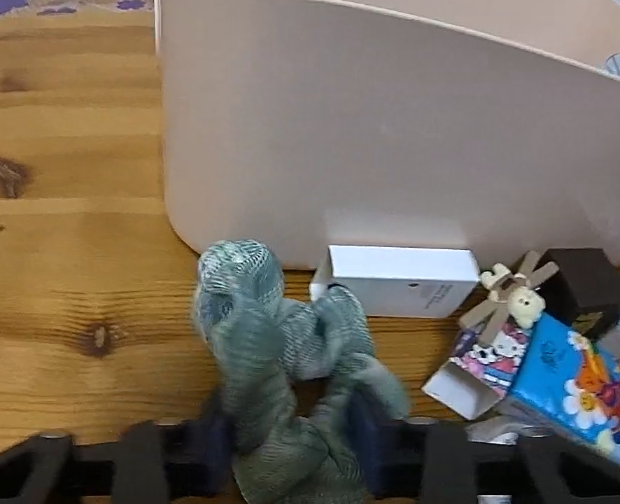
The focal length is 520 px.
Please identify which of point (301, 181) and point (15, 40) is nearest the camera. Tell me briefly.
That would be point (301, 181).
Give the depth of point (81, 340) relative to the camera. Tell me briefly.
It's 17.3 centimeters away.
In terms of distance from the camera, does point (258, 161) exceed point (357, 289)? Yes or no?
no
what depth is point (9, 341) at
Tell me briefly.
It's roughly 16.5 centimeters from the lens.
